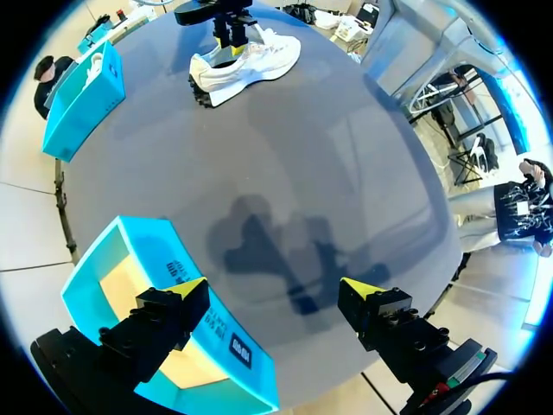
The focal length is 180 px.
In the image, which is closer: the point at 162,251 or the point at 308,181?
the point at 162,251

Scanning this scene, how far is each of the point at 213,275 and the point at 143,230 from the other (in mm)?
151

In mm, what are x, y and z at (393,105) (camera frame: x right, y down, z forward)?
(335, -299, 371)

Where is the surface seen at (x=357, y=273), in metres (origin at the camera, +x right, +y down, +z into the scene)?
(0.167, 0.125, 0.329)

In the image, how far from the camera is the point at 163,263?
0.213m

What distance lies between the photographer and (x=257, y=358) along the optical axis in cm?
25.4

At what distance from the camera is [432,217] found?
35.7 cm

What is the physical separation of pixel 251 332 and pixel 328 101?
0.521m

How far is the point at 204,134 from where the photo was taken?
323 mm

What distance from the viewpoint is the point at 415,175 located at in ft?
1.178

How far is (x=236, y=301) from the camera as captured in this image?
305 millimetres

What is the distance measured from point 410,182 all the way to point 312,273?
326 millimetres

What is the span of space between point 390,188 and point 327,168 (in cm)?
15.9

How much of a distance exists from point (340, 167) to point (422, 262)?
0.338 metres

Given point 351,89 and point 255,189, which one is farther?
point 351,89

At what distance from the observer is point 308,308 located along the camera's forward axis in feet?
1.036

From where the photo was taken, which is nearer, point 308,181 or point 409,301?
point 409,301

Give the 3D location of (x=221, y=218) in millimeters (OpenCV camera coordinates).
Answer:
(-94, 11, 314)

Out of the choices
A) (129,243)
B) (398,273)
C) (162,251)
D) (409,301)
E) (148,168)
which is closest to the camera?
(409,301)

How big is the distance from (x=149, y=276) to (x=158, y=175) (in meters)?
0.223

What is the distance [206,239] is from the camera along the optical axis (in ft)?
1.014

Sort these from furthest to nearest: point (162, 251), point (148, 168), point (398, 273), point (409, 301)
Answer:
1. point (398, 273)
2. point (148, 168)
3. point (162, 251)
4. point (409, 301)

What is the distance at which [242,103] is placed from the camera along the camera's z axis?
1.097ft
